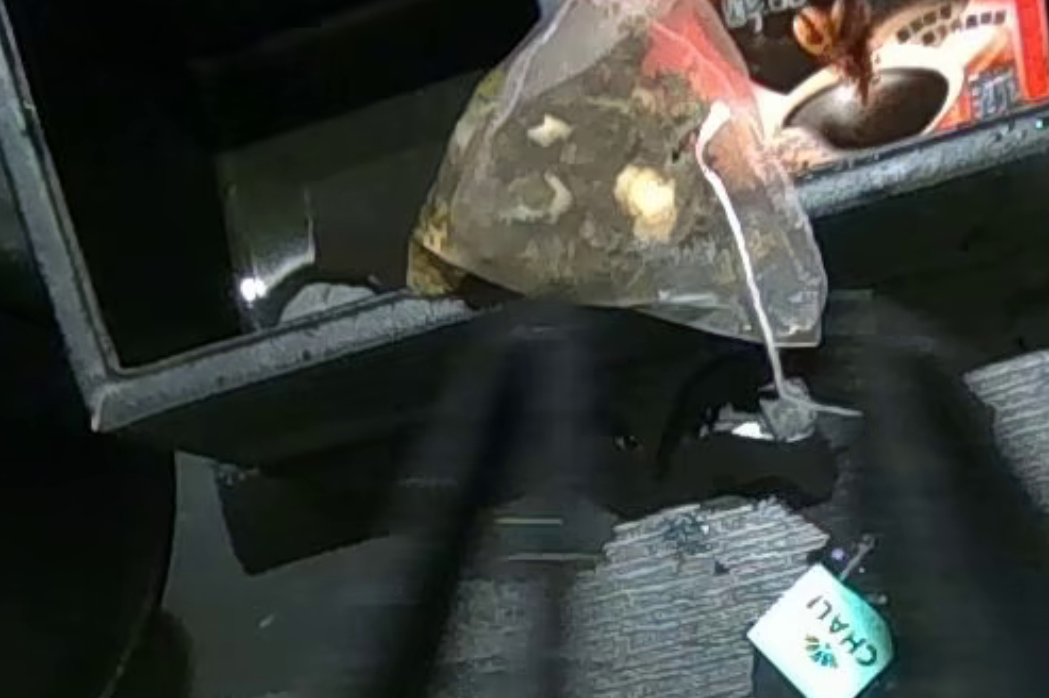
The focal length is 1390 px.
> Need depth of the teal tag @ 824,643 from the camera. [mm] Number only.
231
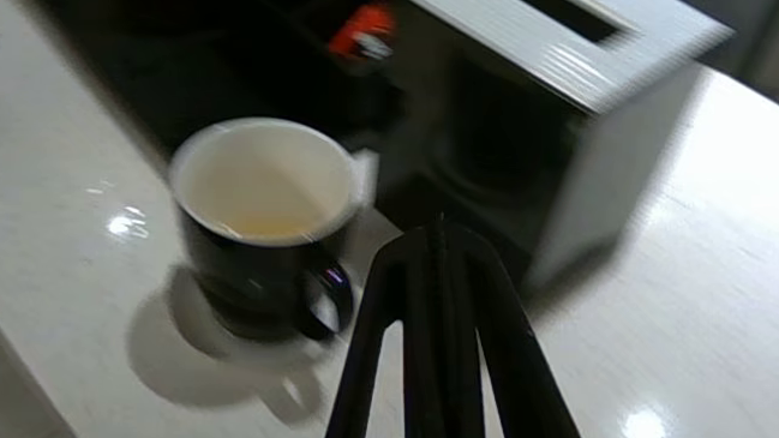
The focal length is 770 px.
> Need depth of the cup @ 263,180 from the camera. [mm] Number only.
412
